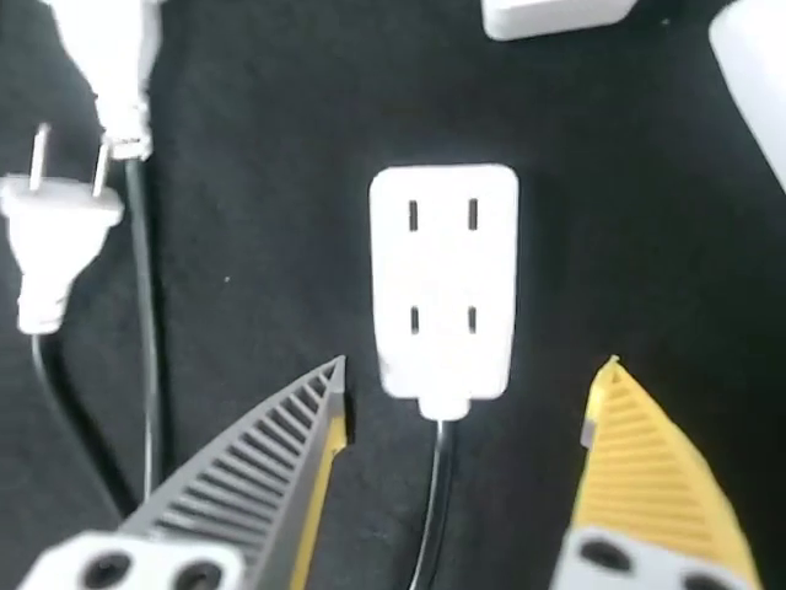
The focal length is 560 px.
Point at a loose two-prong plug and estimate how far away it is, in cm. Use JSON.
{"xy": [49, 240], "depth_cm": 13.1}
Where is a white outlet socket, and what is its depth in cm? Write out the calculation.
Position in the image: (442, 283)
Edges: (444, 165), (444, 422)
Apparent size = 422 - 165 = 257 px
Physical size ≈ 5.6 cm
Distance = focal length * physical size / apparent size = 560 * 5.6 / 257 = 12.2 cm
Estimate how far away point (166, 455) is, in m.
0.152
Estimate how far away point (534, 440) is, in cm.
13.9
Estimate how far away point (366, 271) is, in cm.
13.7
